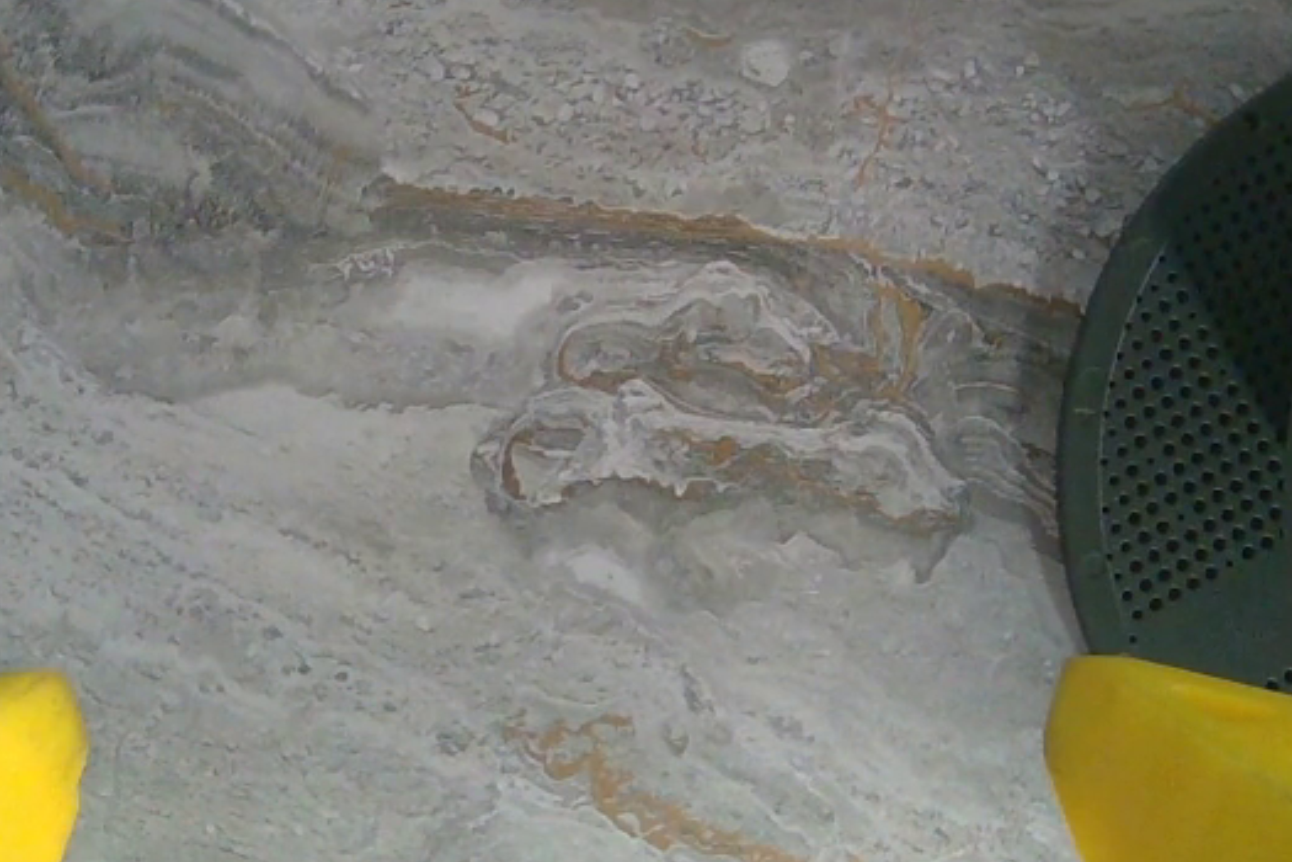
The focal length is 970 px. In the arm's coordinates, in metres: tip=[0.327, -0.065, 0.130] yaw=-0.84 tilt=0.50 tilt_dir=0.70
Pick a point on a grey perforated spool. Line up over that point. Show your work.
Grey perforated spool: at (1177, 456)
Going straight down, the gripper lands at: (551, 549)
Offset right in the picture ≈ 0.134 m
Offset up in the picture ≈ 0.019 m
Picture right, in the arm's axes = (cos(yaw), sin(yaw)) = (cos(-0.84), sin(-0.84)) = (0.667, -0.745)
Picture up, in the arm's axes = (-sin(yaw), cos(yaw)) = (0.745, 0.667)
Move = offset right * picture right + offset up * picture up = 0.134 * (0.667, -0.745) + 0.019 * (0.745, 0.667) = (0.104, -0.087) m
Target = tip + move = (0.327, -0.065) + (0.104, -0.087) = (0.431, -0.152) m
Length of the move = sqrt(0.104^2 + (-0.087)^2) = 0.136 m
Lined up already (within 0.02 m)? 0.136 >= 0.02, so no
